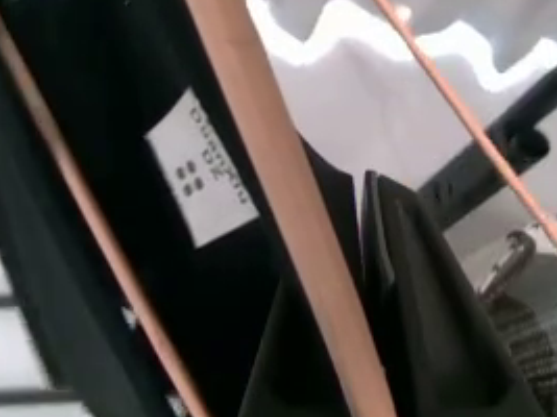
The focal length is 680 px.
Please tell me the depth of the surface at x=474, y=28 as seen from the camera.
1.377 m
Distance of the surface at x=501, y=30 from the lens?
1.362 m
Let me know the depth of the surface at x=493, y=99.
1.384 m
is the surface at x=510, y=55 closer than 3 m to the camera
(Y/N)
Y
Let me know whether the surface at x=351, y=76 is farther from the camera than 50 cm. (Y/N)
Y
